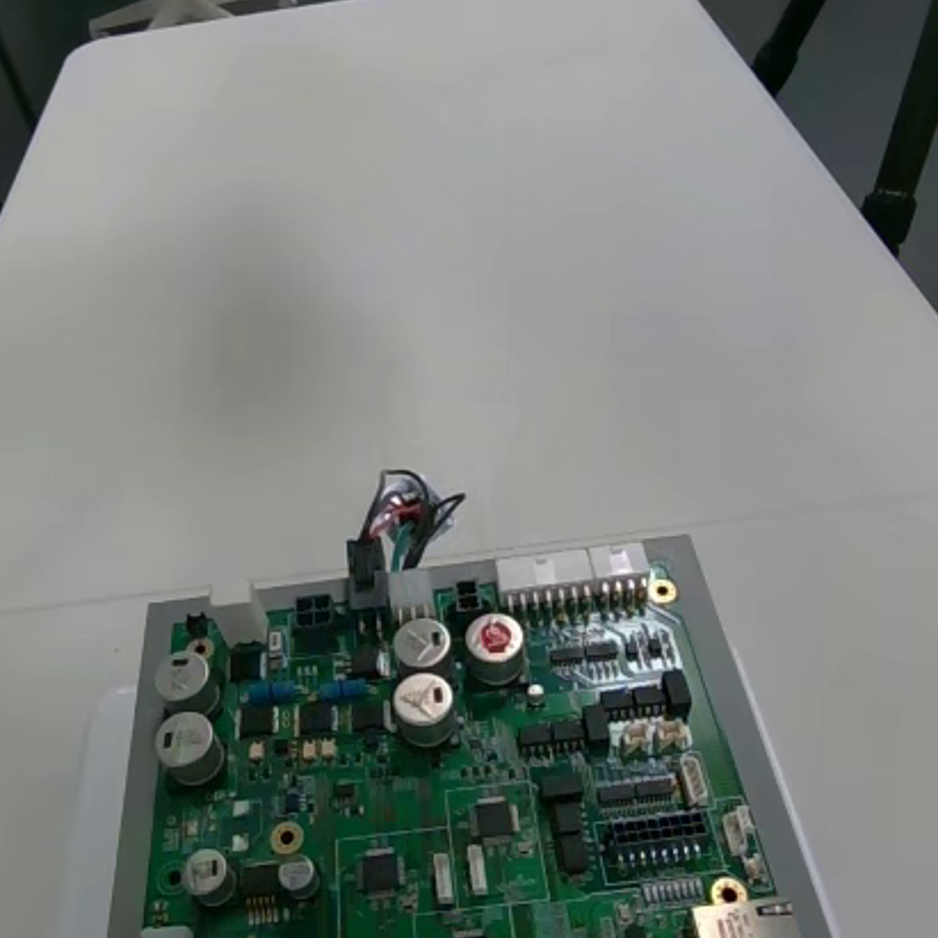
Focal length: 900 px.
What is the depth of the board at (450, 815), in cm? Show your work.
True size ≈ 17.2 cm
Edge pixels: (152, 845), (742, 787)
Apparent size = √((742 − 152)² + (845 − 787)²) = 593 px
Distance = focal length × true size / apparent size = 900 × 17.2 / 593 = 26.1 cm
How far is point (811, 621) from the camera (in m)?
0.45
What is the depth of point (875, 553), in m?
0.47
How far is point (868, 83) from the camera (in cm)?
251.5
